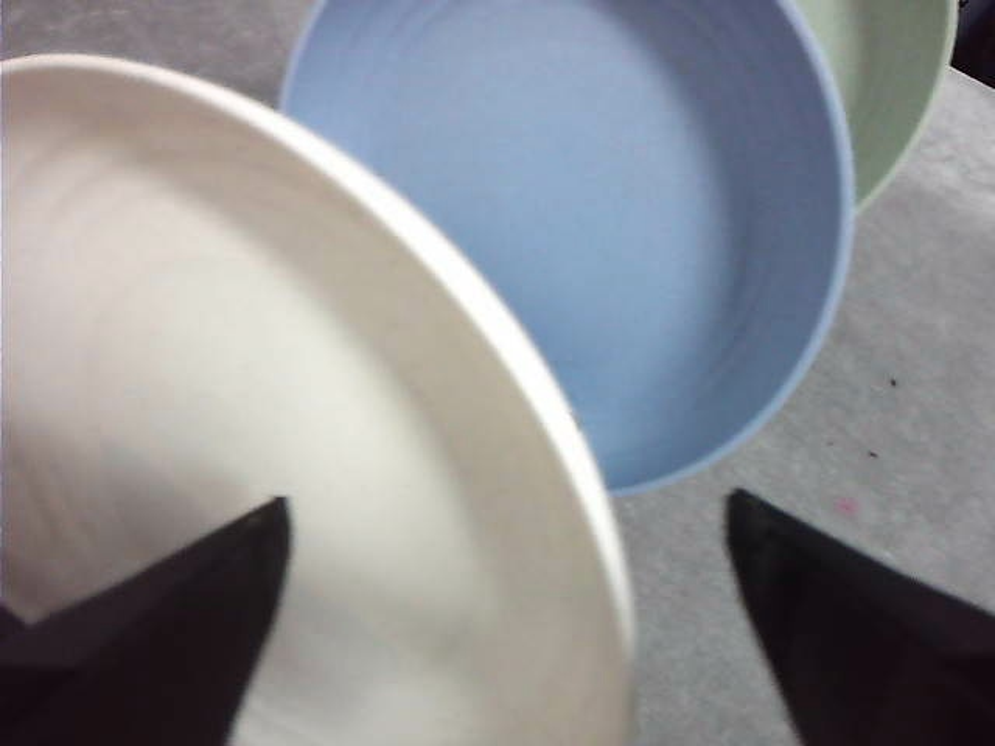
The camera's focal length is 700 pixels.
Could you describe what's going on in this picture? Several round, shallow dishes in soft colours sit over a mottled grey surface, seen from above. The closest one is cream and slightly blurry, with others partly in view behind it. Two dark gripper fingers reach in from the lower corners, one of them over the cream dish.
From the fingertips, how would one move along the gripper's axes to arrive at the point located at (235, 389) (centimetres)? 6.2 to the left, 1.2 up, 3.4 forward
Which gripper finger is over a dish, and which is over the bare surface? The left finger is over the nearest dish, while the right one is over the bare surface.
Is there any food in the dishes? No, they look empty.
